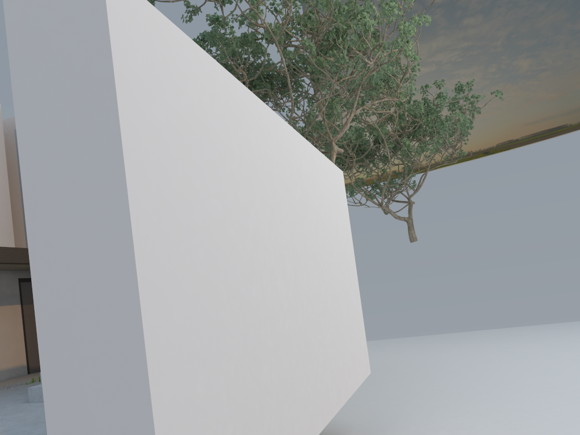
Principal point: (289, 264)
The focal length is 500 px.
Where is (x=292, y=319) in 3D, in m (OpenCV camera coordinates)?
(0.02, 0.37, 3.39)

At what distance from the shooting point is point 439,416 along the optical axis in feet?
19.4

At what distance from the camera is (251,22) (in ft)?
22.9

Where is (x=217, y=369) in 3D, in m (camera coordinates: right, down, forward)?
(-0.33, 0.48, 2.29)

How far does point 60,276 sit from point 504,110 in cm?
1793

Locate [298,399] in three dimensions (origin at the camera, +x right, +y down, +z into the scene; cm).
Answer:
(5, 88, 326)

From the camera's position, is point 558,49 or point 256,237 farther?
point 558,49

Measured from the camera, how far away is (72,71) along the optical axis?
6.28 ft

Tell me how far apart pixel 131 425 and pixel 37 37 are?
5.07 feet

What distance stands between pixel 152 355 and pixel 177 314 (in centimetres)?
24

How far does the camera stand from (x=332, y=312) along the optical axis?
14.6 feet

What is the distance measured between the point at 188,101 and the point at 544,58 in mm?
17189

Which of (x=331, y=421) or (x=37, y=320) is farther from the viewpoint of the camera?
(x=331, y=421)

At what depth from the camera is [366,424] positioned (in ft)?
19.5

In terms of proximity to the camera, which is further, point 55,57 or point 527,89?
point 527,89

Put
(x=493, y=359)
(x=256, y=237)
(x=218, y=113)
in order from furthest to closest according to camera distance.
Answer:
(x=493, y=359)
(x=256, y=237)
(x=218, y=113)

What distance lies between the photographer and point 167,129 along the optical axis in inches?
85.2

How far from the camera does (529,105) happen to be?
16442mm

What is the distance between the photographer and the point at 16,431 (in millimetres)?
4486

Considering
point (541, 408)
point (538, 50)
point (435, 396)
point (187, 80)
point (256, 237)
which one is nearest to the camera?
point (187, 80)

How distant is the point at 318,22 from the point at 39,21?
587cm

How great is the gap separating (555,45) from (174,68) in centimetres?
1727

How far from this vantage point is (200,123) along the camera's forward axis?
8.12 feet
